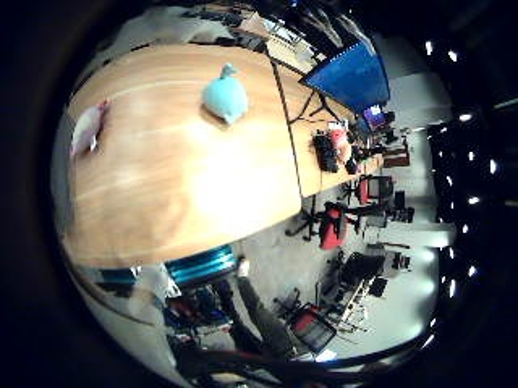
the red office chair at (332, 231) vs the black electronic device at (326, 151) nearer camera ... black electronic device
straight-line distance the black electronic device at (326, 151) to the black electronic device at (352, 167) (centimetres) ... 39.2
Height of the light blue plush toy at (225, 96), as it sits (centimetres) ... 9.3
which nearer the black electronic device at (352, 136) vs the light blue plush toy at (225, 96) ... light blue plush toy
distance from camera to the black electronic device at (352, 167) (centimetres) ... 79.1
